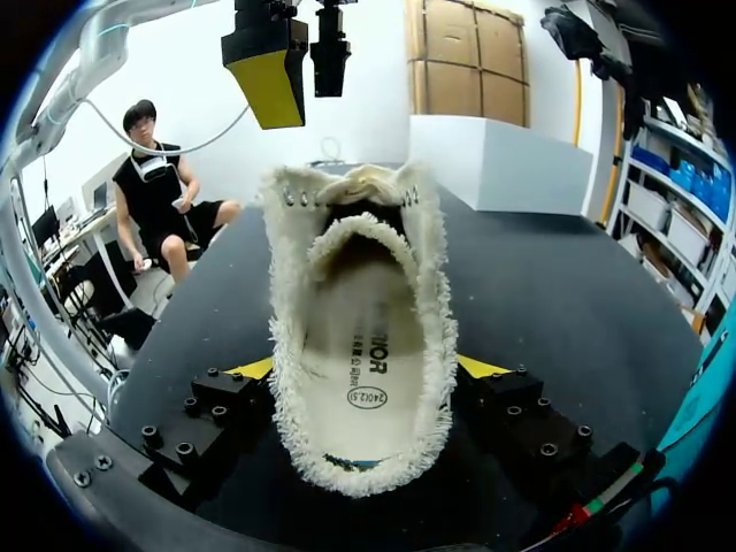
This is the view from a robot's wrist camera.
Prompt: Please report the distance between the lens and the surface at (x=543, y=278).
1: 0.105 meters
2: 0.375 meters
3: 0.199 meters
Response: 3: 0.199 meters

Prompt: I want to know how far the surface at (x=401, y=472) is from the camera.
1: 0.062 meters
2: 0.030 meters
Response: 1: 0.062 meters

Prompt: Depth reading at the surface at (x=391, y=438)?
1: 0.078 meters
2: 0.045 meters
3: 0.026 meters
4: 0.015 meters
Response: 1: 0.078 meters

